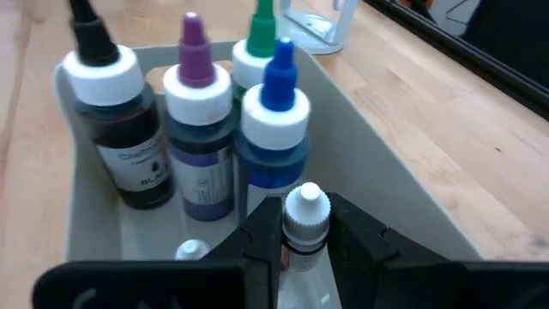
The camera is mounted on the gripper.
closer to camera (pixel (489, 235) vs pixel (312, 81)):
pixel (312, 81)
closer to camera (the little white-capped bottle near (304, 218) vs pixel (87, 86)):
little white-capped bottle near (304, 218)
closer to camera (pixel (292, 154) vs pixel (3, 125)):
pixel (292, 154)
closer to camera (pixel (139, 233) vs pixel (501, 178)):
pixel (139, 233)
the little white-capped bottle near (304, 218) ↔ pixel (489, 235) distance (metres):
0.182
